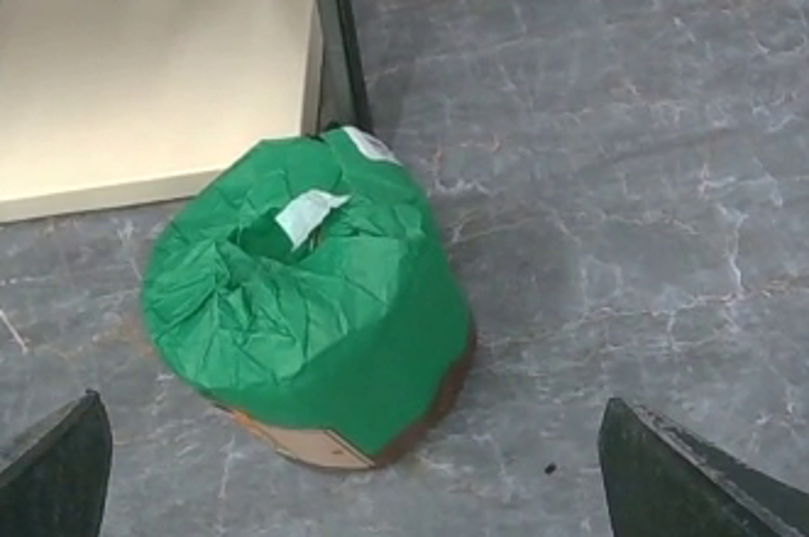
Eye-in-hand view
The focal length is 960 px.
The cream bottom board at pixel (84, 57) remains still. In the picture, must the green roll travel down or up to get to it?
Up
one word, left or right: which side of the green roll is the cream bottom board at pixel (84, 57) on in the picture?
Left
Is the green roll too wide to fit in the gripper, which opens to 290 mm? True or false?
False
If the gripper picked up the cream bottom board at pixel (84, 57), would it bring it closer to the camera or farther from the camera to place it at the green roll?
Closer
